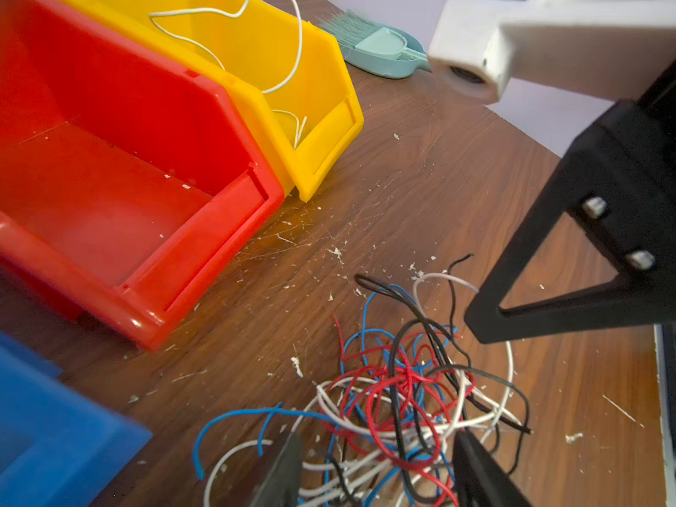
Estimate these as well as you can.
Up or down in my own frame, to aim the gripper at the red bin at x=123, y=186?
up

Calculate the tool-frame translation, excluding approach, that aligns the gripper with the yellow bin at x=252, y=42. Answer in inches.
4.3 inches to the left, 5.8 inches up

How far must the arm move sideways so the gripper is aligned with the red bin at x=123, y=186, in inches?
6.9 inches to the left

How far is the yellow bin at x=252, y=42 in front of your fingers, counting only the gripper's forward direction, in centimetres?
~25.6 centimetres

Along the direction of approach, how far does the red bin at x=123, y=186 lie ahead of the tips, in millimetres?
~142 millimetres

